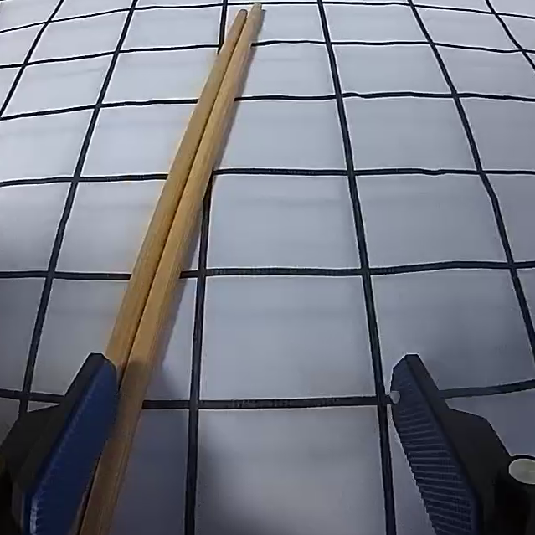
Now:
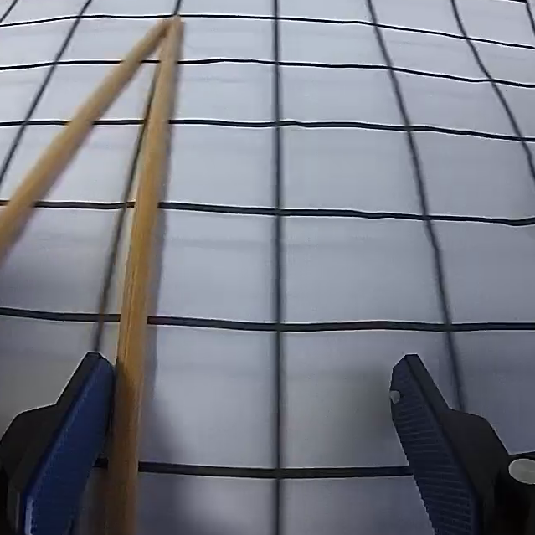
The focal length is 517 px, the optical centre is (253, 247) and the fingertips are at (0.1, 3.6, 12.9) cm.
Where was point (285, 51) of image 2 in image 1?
[333, 32]
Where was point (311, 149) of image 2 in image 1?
[368, 117]
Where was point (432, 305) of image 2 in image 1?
[494, 245]
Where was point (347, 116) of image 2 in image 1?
[399, 87]
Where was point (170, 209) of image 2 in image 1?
[248, 175]
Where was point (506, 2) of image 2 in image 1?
out of view
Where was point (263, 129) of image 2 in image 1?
[322, 101]
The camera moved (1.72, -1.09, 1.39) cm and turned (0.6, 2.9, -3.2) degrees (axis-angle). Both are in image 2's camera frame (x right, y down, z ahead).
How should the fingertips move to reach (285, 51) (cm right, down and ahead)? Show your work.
Match in image 1: (333, 32)
Lens distortion: too large to triangulate
Depth by eye ≈ 20.6 cm
Right of the camera ≈ 1.4 cm
Down from the camera ≈ -8.3 cm
From the fingertips = (right, down, depth) − fingertips = (1.4, -8.3, 20.6) − (0.1, 3.6, 12.9) = (1.3, -11.9, 7.7) cm
Would the fingertips close on that exact spot? no
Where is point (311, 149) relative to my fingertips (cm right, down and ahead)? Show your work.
Match in image 1: (368, 117)
Lens distortion: too large to triangulate
Depth by eye ≈ 17.2 cm
Right of the camera = (x − centre x) × depth ÷ focal length = (311 − 253) × 17.2 ÷ 517 = 1.9 cm
Down from the camera = (y − centre y) × depth ÷ focal length = (149 − 247) × 17.2 ÷ 517 = -3.3 cm
From the fingertips = (right, down, depth) − fingertips = (1.9, -3.3, 17.2) − (0.1, 3.6, 12.9) = (1.8, -6.9, 4.3) cm
Would the fingertips close on that exact spot? no
